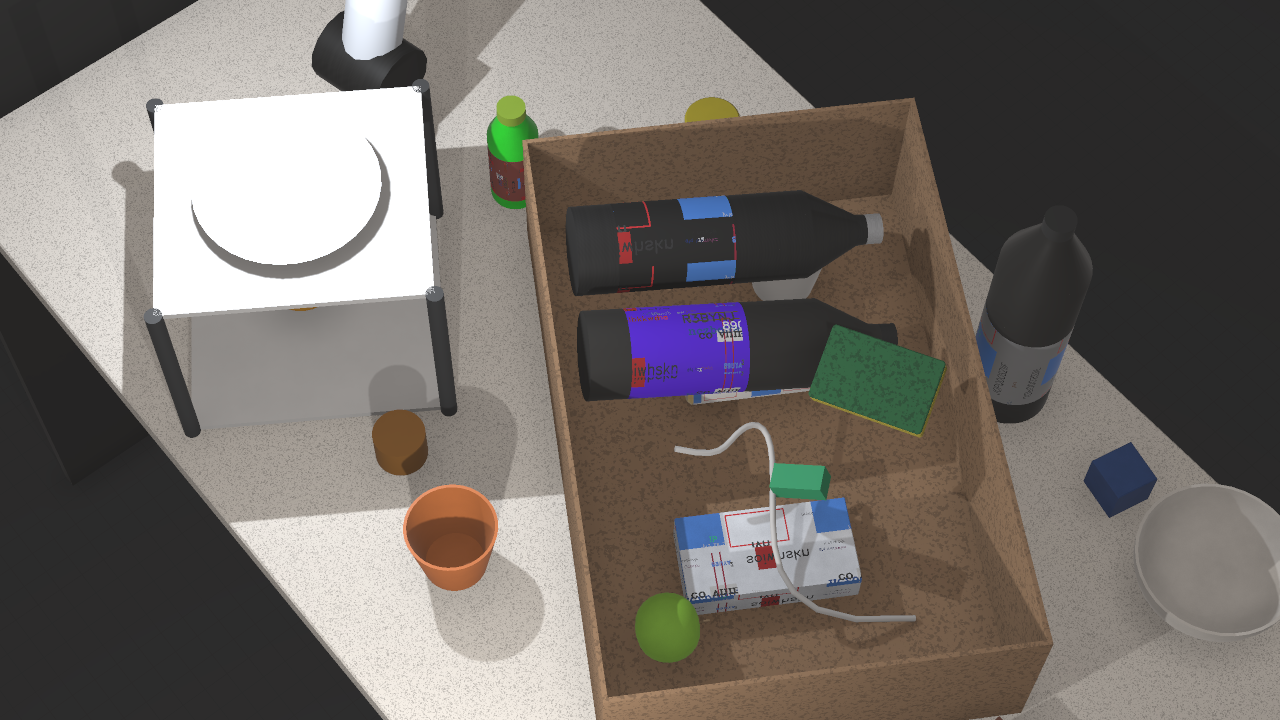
Prompt: Would you say the bottle at column 1032, row 313 sits under 0.84m away from the camera? Yes or no?
Response: no

Prompt: Range to the plate at column 286, row 186?
Response: 2.07m or so.

Prompt: Find the distance between the spot at pixel column 1154, row 351 and the camera.
Response: Roughly 3.16m from the viewpoint.

Prompt: Determine the distance from the spot at pixel column 406, row 627 to the plate at column 286, row 186.
Response: Roughly 0.44m in a straight line.

Prompt: At what distance from the camera does the spot at pixel column 359, row 396 appear?
Response: 2.22m, roughly.

